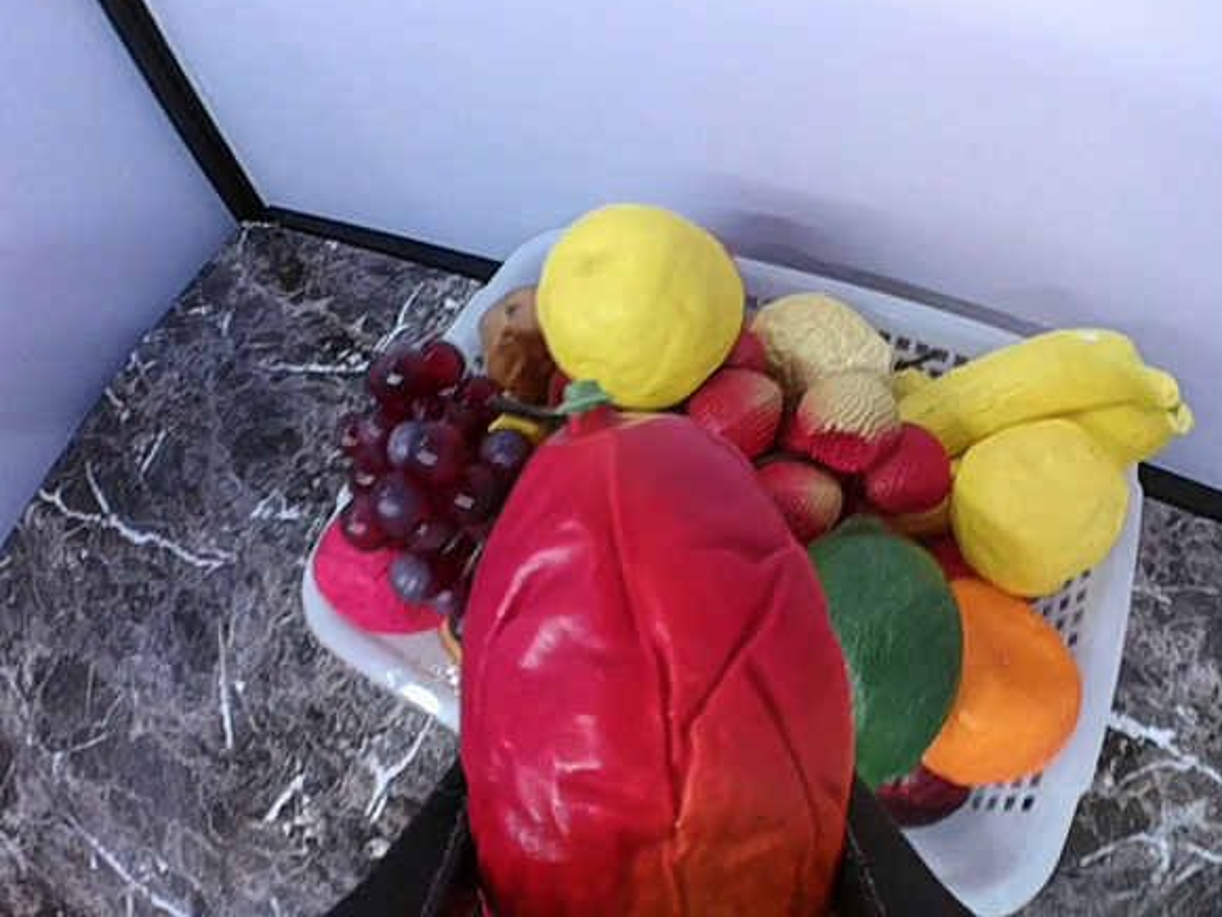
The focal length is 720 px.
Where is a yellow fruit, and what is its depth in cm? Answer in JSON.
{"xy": [638, 291], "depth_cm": 23.8}
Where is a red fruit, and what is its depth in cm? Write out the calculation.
Position in the image: (741, 402)
Edges: (707, 383), (776, 430)
Apparent span = √((776 - 707)² + (430 - 383)²) = 83 px
Physical span ≈ 3.2 cm
Distance from the camera = focal length · physical span / apparent span = 720 · 3.2 / 83 = 27.8 cm
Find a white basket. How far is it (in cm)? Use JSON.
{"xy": [993, 852], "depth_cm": 22.3}
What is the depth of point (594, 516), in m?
0.072
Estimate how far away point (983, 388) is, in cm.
29.2
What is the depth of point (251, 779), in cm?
35.2
